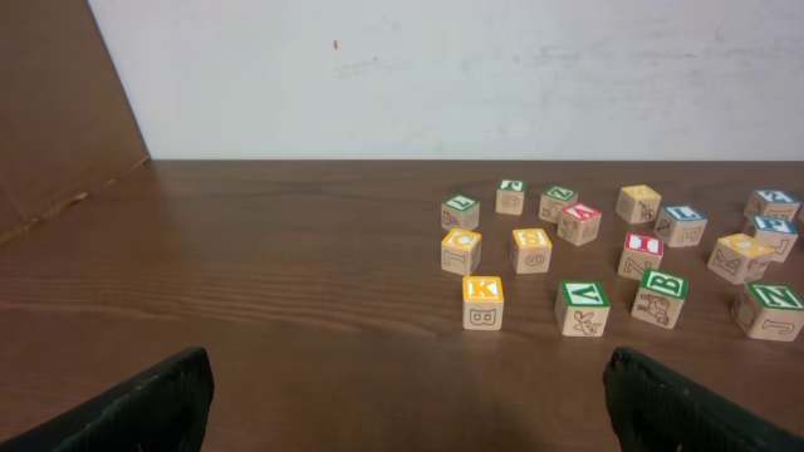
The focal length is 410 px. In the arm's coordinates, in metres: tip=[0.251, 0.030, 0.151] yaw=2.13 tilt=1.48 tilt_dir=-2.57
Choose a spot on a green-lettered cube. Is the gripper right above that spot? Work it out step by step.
Green-lettered cube: pixel (662, 288)
Spot straight below the gripper: below the picture
Offset right in the picture ≈ 0.191 m
Offset up in the picture ≈ 0.177 m
Picture right, in the arm's axes = (cos(yaw), sin(yaw)) = (cos(2.13), sin(2.13)) = (-0.531, 0.848)
Picture up, in the arm's axes = (-sin(yaw), cos(yaw)) = (-0.848, -0.531)
Move = offset right × picture right + offset up × picture up = 0.191 × (-0.531, 0.848) + 0.177 × (-0.848, -0.531) = (-0.252, 0.068) m
Target = tip + move = (0.251, 0.030) + (-0.252, 0.068) = (-0.001, 0.098) m
Distance to move = √((-0.252)² + 0.068²) = 0.261 m
Lined up (within 0.02 m)? 0.261 ≥ 0.02, so no
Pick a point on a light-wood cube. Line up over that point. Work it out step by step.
Light-wood cube: pixel (769, 306)
Spot straight below the gripper: below the picture
Offset right in the picture ≈ 0.253 m
Offset up in the picture ≈ 0.153 m
Picture right, in the arm's axes = (cos(yaw), sin(yaw)) = (cos(2.13), sin(2.13)) = (-0.531, 0.848)
Picture up, in the arm's axes = (-sin(yaw), cos(yaw)) = (-0.848, -0.531)
Move = offset right × picture right + offset up × picture up = 0.253 × (-0.531, 0.848) + 0.153 × (-0.848, -0.531) = (-0.264, 0.133) m
Target = tip + move = (0.251, 0.030) + (-0.264, 0.133) = (-0.013, 0.163) m
Distance to move = √((-0.264)² + 0.133²) = 0.296 m
Lined up before moving (within 0.02 m)? 0.296 ≥ 0.02, so no
